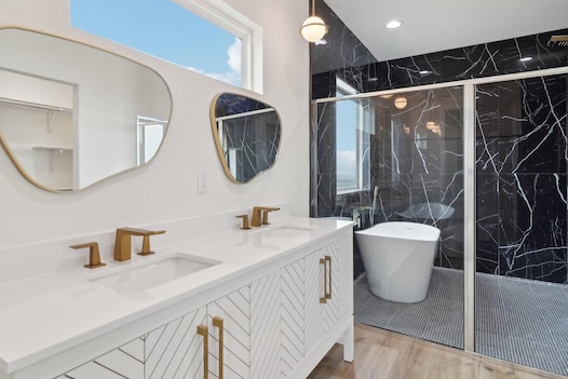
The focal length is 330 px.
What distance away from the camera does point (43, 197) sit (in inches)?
41.5

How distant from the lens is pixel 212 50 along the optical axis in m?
1.88

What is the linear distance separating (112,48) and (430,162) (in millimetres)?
2328

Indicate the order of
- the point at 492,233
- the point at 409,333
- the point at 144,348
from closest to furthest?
the point at 144,348 < the point at 409,333 < the point at 492,233

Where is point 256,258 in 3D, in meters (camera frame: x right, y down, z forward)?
(-0.11, 0.26, 1.27)

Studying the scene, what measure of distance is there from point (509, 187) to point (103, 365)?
11.1 ft

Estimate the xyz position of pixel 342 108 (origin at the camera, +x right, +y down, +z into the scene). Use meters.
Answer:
(0.48, -0.67, 2.76)

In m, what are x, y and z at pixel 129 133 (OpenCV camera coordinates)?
(-0.63, -0.23, 1.33)

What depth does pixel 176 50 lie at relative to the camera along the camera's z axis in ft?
5.44

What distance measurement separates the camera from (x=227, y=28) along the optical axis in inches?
78.0

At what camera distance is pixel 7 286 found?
3.09 feet

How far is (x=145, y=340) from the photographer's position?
33.1 inches

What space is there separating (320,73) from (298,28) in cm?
44

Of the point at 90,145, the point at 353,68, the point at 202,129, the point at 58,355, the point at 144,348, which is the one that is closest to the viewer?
the point at 58,355

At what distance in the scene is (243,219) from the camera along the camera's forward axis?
1.88 meters

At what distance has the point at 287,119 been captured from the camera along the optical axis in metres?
2.42

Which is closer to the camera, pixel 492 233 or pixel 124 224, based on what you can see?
pixel 124 224

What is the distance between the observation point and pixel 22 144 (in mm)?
999

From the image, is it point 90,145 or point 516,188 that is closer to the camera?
point 90,145

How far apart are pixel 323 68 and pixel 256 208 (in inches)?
60.4

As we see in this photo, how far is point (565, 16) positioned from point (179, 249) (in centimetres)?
407

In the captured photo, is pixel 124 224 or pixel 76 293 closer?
pixel 76 293

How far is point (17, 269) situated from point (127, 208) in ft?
1.35
